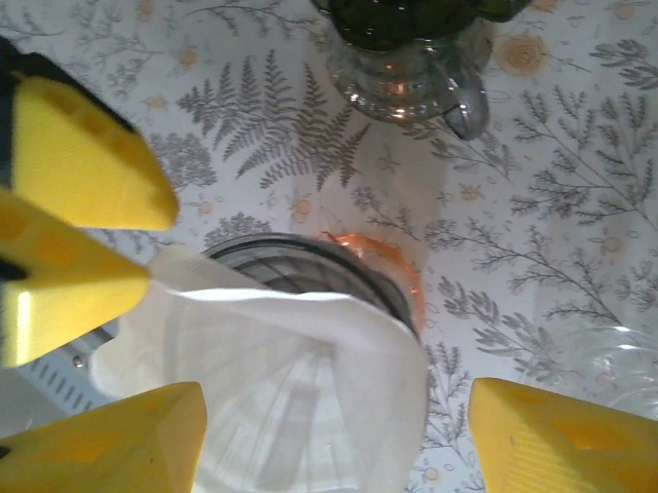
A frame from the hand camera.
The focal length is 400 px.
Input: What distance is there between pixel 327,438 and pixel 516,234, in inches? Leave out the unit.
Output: 7.5
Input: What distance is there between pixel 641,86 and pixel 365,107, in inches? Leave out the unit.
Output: 6.9
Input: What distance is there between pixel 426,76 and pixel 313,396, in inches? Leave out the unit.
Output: 7.2
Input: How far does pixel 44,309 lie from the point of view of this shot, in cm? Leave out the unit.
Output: 9.8
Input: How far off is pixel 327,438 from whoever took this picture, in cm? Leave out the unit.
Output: 15.9
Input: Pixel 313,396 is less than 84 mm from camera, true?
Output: no
